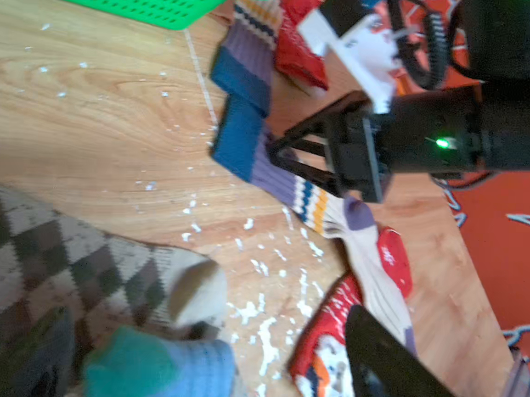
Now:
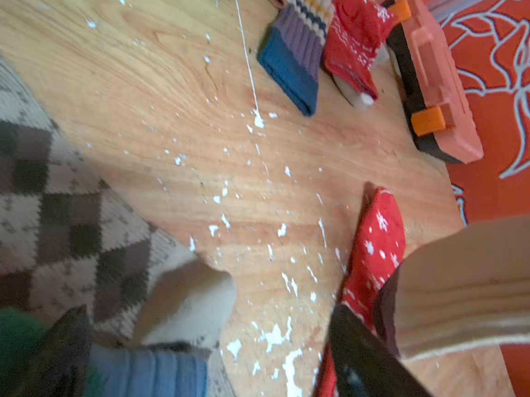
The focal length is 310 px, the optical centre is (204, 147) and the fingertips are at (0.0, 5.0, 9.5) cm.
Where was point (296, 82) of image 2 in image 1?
[248, 91]
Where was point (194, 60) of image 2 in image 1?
[153, 98]
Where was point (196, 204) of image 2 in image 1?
[169, 219]
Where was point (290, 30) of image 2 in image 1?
[239, 44]
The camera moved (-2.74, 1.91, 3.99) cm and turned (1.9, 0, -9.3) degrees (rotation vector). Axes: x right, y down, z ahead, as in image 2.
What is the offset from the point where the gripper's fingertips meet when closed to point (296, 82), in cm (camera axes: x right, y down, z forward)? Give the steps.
In image 1: (248, 91)
Lens distortion: small
With the camera's turn undone = (248, 91) rotated by (-1.9, 0, 9.3) degrees = (255, 109)
Disparity in x = 255 - 296 = -41 px
Pixels from centre = 255 - 204 = 51 px
Depth = (focal length * move right - pixels from centre * move ahead) / disparity = (310 * (-2.74) - 51 * 3.99) / (-41) = (-849.4 - 203.49) / (-41) = -1052.89 / (-41) = 25.7 cm
Right of the camera ~ 7.6 cm
Down from the camera ~ -5.0 cm
From the fingertips = (right, down, depth) - fingertips = (7.6, -5.0, 25.7) - (0.0, 5.0, 9.5) = (7.6, -10.0, 16.2) cm
Is that point where the fingertips would close? no
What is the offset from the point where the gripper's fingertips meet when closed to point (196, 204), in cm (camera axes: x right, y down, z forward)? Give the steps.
In image 1: (169, 219)
Lens distortion: small
With the camera's turn undone = (169, 219) rotated by (-1.9, 0, 9.3) degrees = (157, 223)
Disparity in x = 157 - 196 = -39 px
Pixels from centre = 157 - 204 = -47 px
Depth = (focal length * move right - pixels from centre * move ahead) / disparity = (310 * (-2.74) - (-47) * 3.99) / (-39) = (-849.4 - (-187.53)) / (-39) = -661.87 / (-39) = 17.0 cm
Right of the camera = (x - centre x) * depth / focal length = (196 - 204) * 17.0 / 310 = -0.4 cm
Down from the camera = (y - centre y) * depth / focal length = (204 - 147) * 17.0 / 310 = 3.1 cm
From the fingertips = (right, down, depth) - fingertips = (-0.4, 3.1, 17.0) - (0.0, 5.0, 9.5) = (-0.4, -1.9, 7.5) cm
Is that point where the fingertips would close? no
